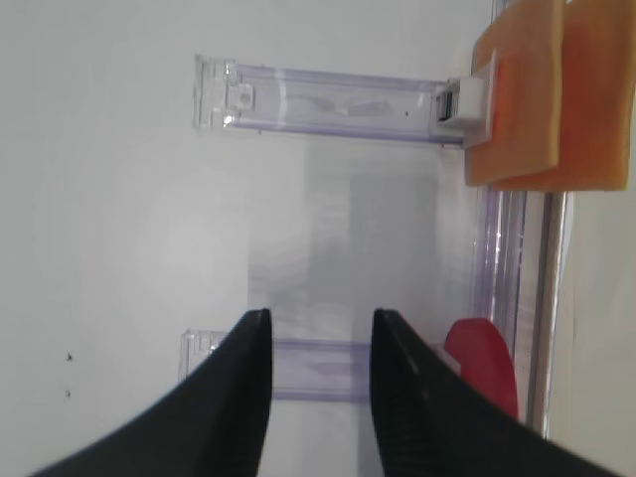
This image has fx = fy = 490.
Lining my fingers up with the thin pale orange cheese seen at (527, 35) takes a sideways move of 3.5 inches to the right.
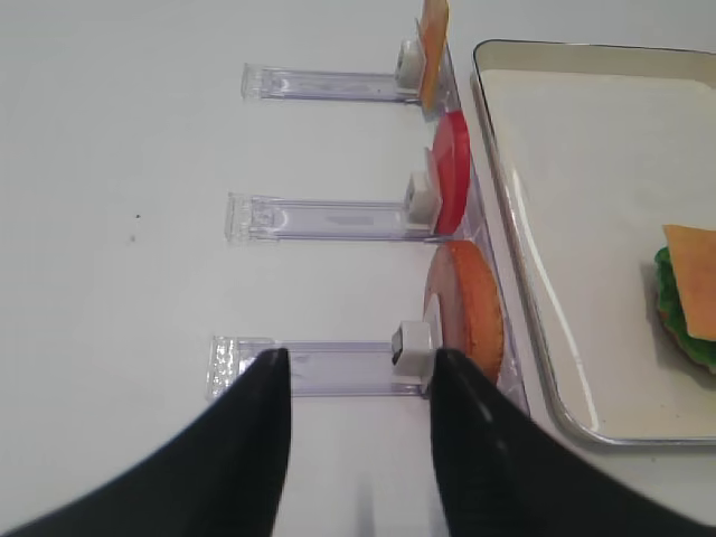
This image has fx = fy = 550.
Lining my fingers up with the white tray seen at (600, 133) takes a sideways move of 8.3 inches to the right.
